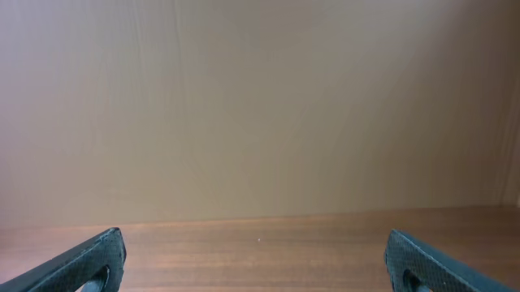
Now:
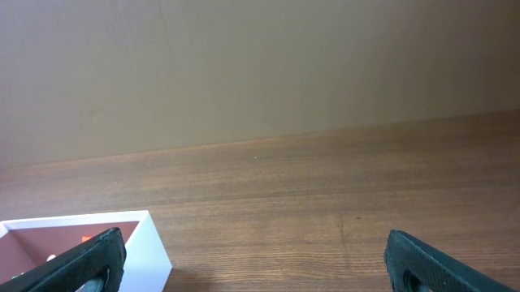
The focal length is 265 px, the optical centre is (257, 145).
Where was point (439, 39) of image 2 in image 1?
[423, 142]
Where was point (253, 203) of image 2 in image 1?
out of view
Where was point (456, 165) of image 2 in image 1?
hidden
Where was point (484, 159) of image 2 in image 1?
[470, 259]
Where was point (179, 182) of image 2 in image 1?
[187, 262]
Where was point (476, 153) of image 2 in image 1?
[463, 252]
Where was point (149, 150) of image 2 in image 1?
[159, 222]
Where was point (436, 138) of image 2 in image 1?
[426, 231]
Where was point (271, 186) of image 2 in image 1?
[274, 274]
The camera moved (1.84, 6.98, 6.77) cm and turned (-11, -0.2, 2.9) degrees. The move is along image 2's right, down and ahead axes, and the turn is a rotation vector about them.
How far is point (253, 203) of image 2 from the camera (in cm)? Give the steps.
Same point in image 1: out of view, so can't triangulate
Depth by eye ~ 41.7 cm
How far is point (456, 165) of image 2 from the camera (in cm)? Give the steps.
Same point in image 1: hidden, so can't triangulate
Depth by eye ~ 42.2 cm
